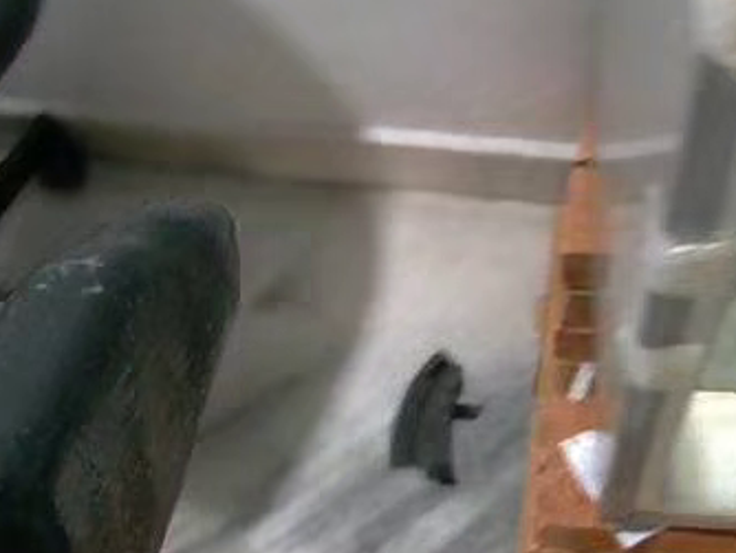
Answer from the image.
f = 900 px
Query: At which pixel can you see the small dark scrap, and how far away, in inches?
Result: (437, 415), 34.8 inches
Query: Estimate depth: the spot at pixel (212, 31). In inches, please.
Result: 35.4
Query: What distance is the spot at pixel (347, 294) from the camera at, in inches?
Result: 38.1
